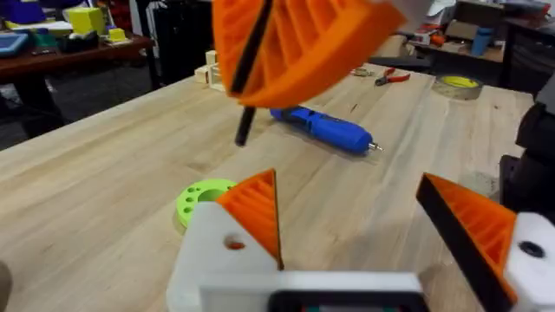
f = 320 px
Seen from the camera, the surface at (487, 161) lies at a depth of 523 mm.
From the wooden table at pixel (103, 173) to the thin black pin at pixel (245, 128) it is 385 mm.
The wooden table at pixel (103, 173) lies at roughly 463 mm from the camera.
